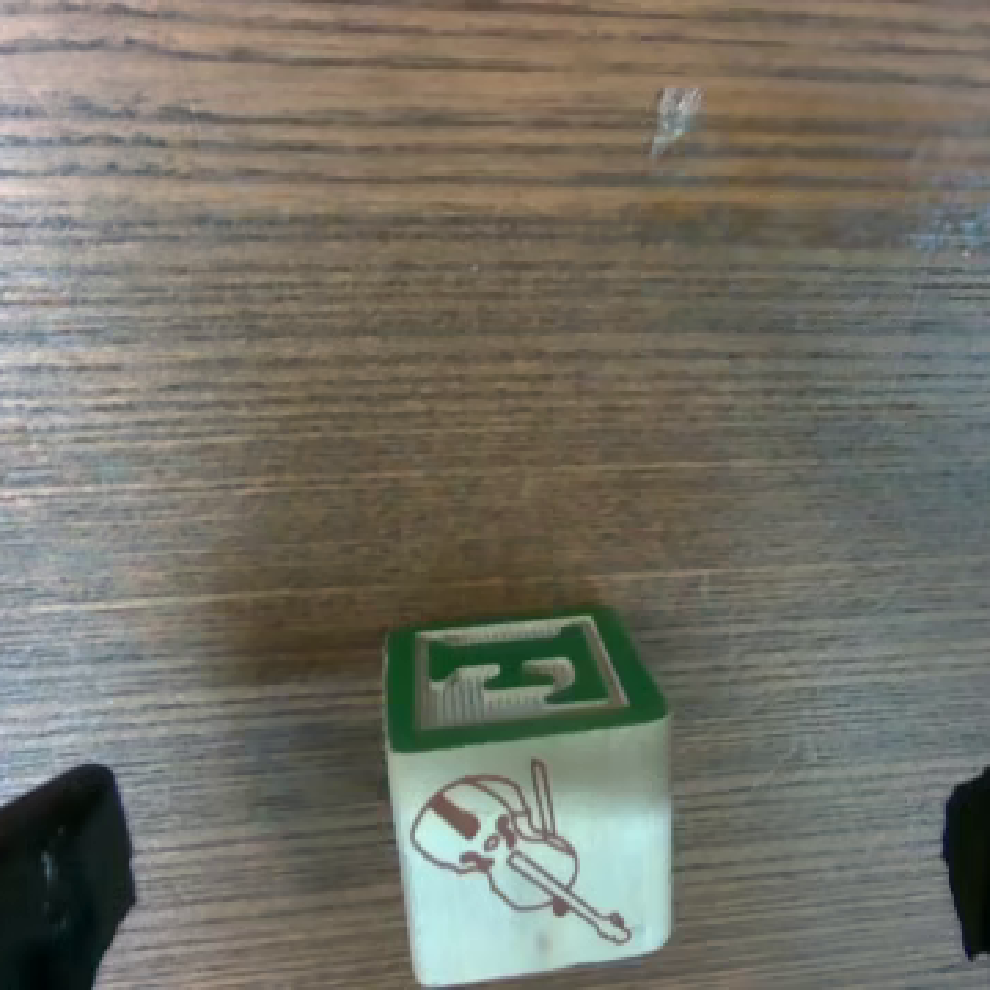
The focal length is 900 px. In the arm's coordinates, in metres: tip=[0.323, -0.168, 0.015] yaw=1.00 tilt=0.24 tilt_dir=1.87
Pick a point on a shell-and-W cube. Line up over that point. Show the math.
Shell-and-W cube: at (526, 699)
Spot straight below the gripper: (547, 813)
Offset right in the image: about -0.001 m
Offset up in the image: about 0.010 m
Image right, in the arm's axes = (cos(yaw), sin(yaw)) = (cos(1.00), sin(1.00)) = (0.540, 0.841)
Image up, in the arm's axes = (-sin(yaw), cos(yaw)) = (-0.841, 0.540)
Move = offset right * image right + offset up * image up = -0.001 * (0.540, 0.841) + 0.010 * (-0.841, 0.540) = (-0.009, 0.005) m
New position = tip + move = (0.323, -0.168) + (-0.009, 0.005) = (0.314, -0.163) m
Length of the move = sqrt((-0.009)^2 + 0.005^2) = 0.010 m
Lined up before moving (within 0.02 m)? 0.010 < 0.02, so yes
